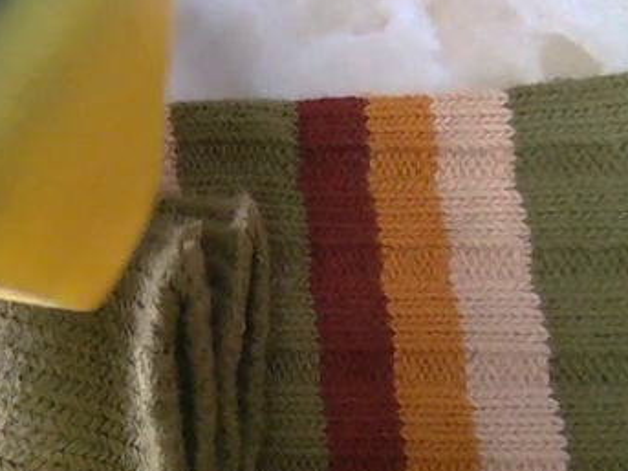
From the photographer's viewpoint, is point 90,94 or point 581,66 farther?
point 581,66

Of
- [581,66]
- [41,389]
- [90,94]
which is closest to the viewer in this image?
[90,94]

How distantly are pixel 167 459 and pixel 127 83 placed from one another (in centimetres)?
5.2

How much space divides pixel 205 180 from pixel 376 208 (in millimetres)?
24

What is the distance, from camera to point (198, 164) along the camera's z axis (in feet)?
0.34

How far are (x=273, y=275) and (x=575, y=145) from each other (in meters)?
0.05

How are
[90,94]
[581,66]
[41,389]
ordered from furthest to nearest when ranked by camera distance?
1. [581,66]
2. [41,389]
3. [90,94]

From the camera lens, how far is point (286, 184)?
0.10 meters

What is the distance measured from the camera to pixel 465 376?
0.10 m

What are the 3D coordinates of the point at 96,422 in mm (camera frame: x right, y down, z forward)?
(-28, 24, 89)

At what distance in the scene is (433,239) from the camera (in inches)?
4.04

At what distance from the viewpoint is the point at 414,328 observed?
100 millimetres

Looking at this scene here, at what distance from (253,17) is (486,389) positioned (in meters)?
0.07

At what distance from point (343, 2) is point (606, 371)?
0.07 meters

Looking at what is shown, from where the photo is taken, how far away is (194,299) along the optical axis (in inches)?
3.56

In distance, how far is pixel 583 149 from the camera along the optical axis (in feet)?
0.35

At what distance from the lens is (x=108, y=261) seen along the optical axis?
2.44 inches

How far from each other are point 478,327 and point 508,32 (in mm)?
44

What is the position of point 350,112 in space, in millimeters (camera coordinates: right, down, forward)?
(5, -17, 106)

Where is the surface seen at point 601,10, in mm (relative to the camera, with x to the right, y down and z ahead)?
(41, -32, 111)

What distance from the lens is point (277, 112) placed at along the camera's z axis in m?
0.10

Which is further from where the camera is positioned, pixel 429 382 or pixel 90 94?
pixel 429 382

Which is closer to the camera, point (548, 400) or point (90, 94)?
point (90, 94)
